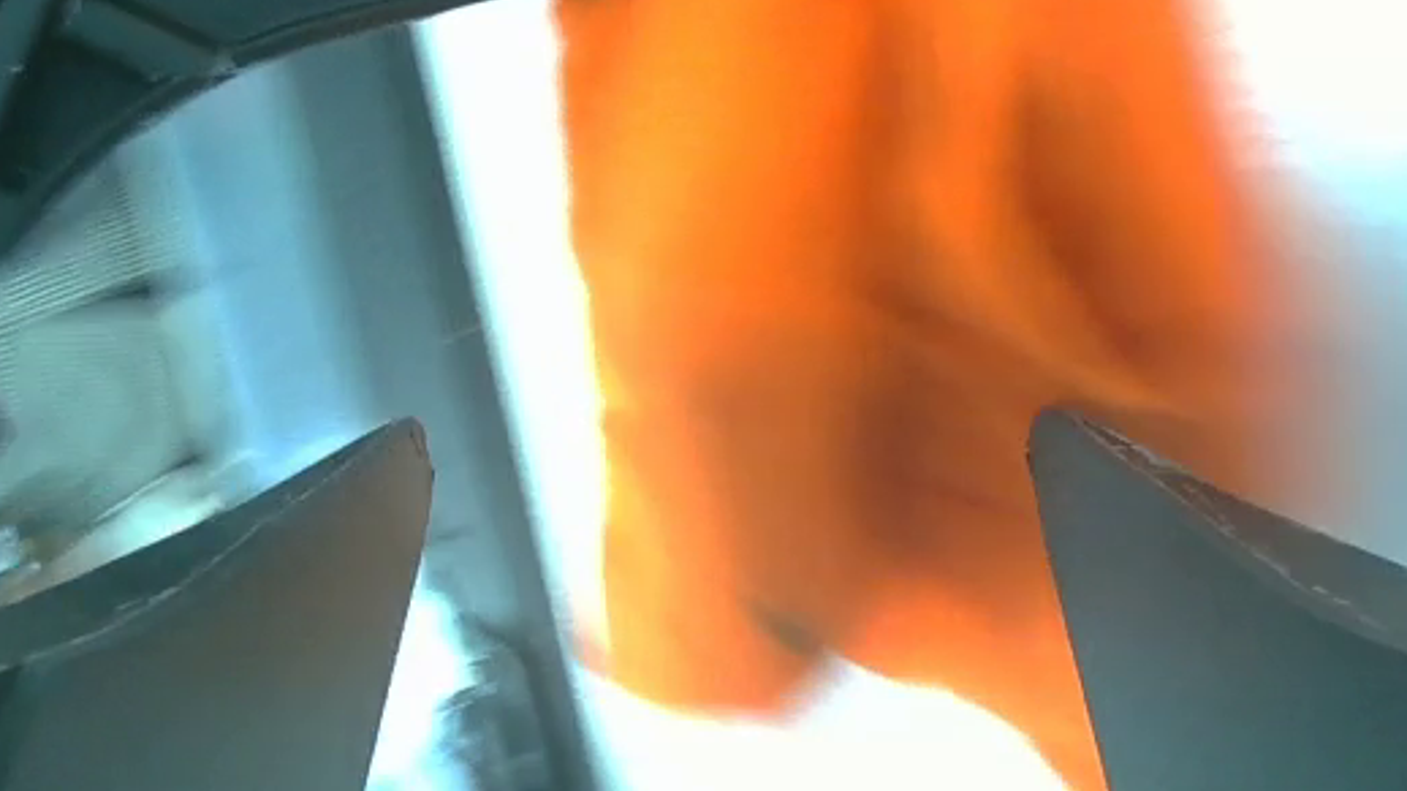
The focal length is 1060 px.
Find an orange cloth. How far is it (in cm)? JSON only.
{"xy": [908, 197], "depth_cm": 16.3}
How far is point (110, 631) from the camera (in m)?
0.078
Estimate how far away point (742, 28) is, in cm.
16.7
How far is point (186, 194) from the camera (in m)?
0.664
